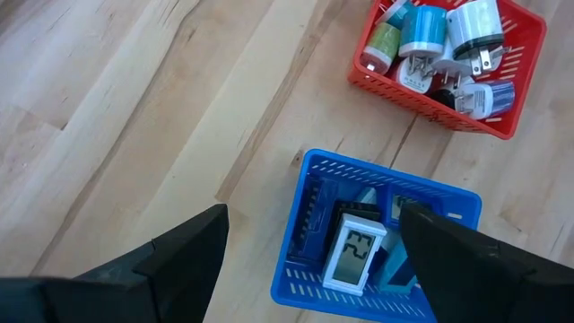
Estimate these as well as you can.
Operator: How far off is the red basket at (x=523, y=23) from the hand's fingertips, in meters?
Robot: 0.286 m.
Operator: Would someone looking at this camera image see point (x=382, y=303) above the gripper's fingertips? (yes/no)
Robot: No.
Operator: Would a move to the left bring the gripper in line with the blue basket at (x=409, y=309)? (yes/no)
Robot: No.
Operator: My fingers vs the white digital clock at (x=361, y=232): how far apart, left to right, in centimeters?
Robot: Right: 4.7 cm.
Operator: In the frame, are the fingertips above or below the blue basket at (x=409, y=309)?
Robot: Above.
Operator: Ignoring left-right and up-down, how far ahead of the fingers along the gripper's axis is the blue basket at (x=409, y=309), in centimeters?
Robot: 8.7 cm.
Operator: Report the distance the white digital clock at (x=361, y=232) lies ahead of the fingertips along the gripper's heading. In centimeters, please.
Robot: 10.3 cm.
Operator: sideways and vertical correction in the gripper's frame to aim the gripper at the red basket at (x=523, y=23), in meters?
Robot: Right: 0.198 m, then up: 0.086 m.
